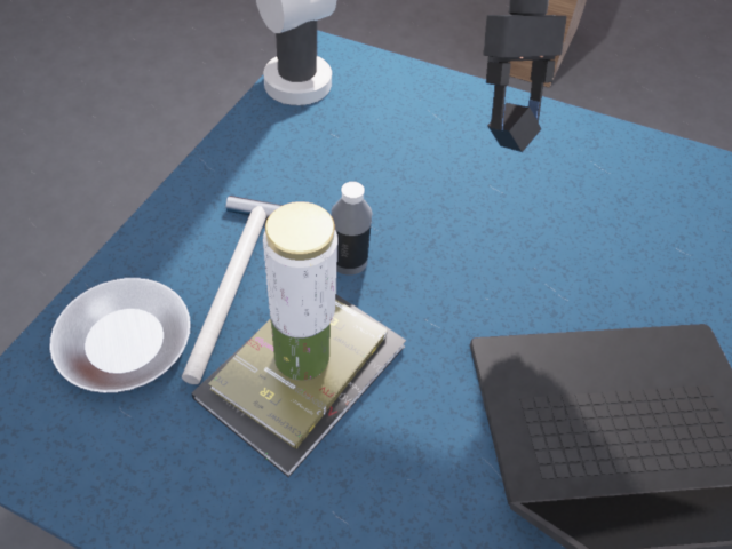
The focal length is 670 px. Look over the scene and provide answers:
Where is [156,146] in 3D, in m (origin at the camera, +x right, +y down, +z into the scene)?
(-0.684, -0.416, 2.167)

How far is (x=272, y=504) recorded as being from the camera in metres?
0.81

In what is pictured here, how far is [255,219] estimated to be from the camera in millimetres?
1061

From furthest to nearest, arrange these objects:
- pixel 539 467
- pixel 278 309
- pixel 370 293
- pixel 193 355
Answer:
pixel 370 293 → pixel 193 355 → pixel 539 467 → pixel 278 309

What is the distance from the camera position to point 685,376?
0.94 metres

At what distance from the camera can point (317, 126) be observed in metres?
1.25

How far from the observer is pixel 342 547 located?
30.78 inches

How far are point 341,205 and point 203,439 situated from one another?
36.6 centimetres

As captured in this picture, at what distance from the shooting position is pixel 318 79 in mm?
1281

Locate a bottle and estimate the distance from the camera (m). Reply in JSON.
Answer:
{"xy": [352, 229], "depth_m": 0.952}

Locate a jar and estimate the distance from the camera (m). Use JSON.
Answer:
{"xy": [301, 268], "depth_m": 0.686}

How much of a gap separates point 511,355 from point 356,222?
0.937 ft

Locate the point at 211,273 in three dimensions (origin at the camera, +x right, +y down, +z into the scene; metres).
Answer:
(-0.237, -0.001, 1.020)

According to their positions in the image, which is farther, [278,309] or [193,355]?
[193,355]

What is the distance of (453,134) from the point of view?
4.116 ft

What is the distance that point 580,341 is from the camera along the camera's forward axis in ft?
3.17

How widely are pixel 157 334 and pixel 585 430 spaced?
59.3cm

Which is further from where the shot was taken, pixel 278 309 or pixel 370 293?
pixel 370 293

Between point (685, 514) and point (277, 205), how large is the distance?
0.70 meters

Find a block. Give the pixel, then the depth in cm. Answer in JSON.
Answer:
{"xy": [517, 127], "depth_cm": 84.7}

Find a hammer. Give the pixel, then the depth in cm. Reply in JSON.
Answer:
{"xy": [228, 283], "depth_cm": 97.9}
